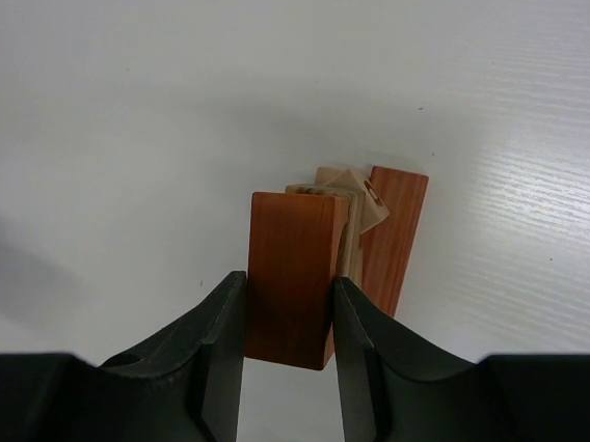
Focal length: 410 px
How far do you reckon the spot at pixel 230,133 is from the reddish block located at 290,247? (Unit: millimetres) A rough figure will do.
145 millimeters

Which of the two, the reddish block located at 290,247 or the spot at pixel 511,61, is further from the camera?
The spot at pixel 511,61

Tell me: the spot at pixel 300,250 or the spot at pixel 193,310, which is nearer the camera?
The spot at pixel 193,310

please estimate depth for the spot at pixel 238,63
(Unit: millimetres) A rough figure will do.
255 millimeters

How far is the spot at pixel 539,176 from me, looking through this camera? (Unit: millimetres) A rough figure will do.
204 millimeters

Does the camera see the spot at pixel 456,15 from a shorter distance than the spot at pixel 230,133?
Yes

